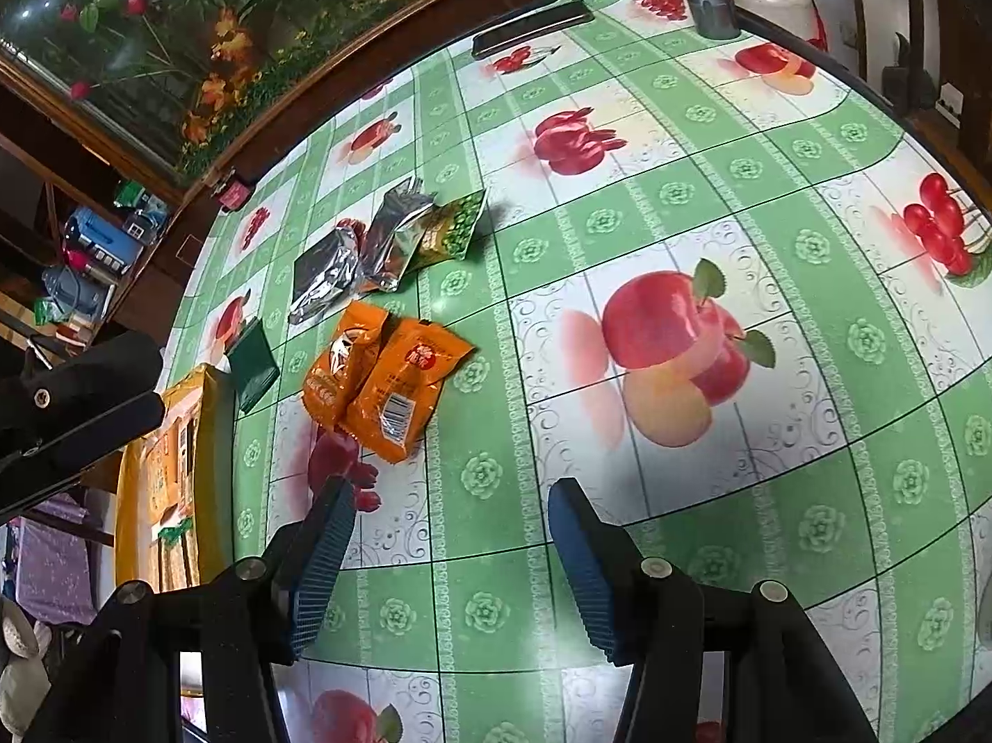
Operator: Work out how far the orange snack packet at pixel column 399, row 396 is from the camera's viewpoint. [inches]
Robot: 9.2 in
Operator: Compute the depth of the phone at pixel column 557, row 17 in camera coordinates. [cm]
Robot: 36.9 cm
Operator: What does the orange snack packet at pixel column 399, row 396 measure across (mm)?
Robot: 40 mm
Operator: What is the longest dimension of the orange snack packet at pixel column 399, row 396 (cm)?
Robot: 8.0 cm
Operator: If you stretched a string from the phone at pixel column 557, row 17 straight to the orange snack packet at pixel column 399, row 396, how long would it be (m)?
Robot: 0.492 m
